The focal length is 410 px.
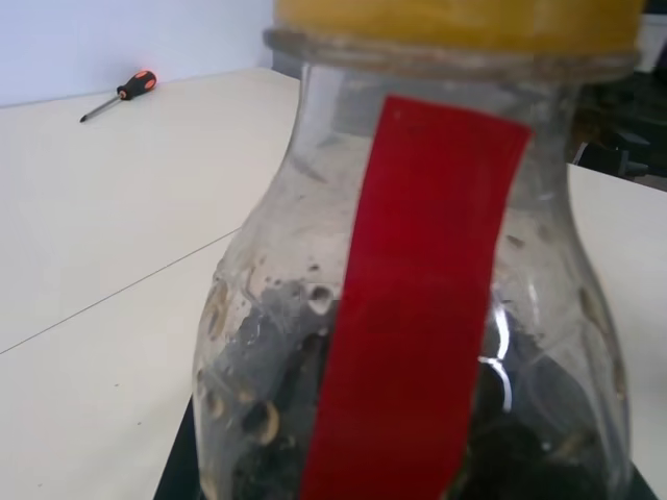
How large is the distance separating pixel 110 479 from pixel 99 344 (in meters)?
0.087

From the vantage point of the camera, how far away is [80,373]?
22.9 cm

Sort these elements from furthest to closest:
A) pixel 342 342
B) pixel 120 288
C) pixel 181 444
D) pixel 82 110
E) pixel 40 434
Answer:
pixel 82 110, pixel 120 288, pixel 40 434, pixel 342 342, pixel 181 444

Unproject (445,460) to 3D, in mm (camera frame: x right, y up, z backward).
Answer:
(20, -37, -71)

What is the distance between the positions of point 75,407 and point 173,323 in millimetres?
72

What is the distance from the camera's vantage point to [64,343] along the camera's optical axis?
0.245m

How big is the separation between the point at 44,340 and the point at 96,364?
3.9 centimetres

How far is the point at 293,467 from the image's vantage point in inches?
2.96

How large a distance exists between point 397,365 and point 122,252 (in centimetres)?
29.1

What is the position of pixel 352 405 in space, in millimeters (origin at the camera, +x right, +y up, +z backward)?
(4, -31, -83)

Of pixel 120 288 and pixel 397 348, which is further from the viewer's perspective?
pixel 120 288

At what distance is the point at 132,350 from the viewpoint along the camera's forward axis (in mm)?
247

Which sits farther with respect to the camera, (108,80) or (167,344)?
(108,80)

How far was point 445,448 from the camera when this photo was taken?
2.88 inches

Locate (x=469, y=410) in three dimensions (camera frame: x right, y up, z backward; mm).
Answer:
(25, -29, -74)

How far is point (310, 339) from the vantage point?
10.0cm

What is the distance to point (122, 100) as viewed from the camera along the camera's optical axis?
61.4 centimetres

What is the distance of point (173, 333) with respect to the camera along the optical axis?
261 millimetres

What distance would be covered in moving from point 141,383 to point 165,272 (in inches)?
3.93

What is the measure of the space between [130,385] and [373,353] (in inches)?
7.29

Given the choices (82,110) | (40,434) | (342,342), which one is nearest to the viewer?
(342,342)

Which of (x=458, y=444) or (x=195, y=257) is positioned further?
(x=195, y=257)

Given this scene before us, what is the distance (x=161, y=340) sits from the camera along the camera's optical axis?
0.256m
